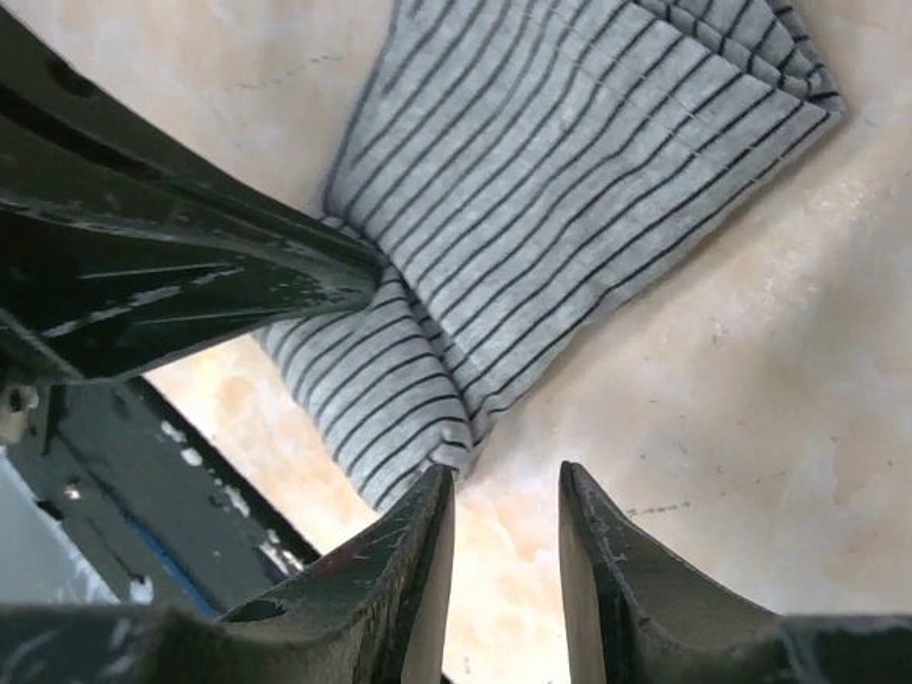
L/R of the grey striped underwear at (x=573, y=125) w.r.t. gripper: right
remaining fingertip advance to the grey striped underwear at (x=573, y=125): 6.0 centimeters
